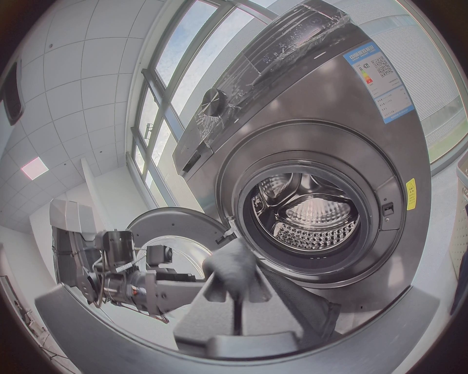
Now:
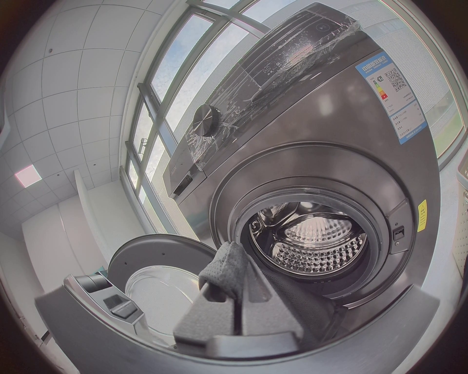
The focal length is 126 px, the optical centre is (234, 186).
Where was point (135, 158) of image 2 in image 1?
[141, 143]
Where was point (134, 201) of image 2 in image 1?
[140, 186]
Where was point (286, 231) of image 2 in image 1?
[287, 211]
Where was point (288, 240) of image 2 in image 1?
[289, 220]
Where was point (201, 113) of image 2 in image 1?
[210, 96]
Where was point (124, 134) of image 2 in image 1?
[129, 119]
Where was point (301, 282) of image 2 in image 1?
[298, 258]
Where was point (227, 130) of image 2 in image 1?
[232, 110]
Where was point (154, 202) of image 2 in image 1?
[160, 186]
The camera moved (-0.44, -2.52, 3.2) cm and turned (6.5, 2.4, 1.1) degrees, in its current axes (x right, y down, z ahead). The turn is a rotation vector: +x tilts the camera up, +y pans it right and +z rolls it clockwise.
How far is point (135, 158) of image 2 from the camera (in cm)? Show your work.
Match in image 1: (141, 143)
Lens distortion: too large to triangulate
Depth ≈ 241.0 cm
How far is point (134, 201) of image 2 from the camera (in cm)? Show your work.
Match in image 1: (140, 186)
Lens distortion: too large to triangulate
Depth ≈ 299.0 cm
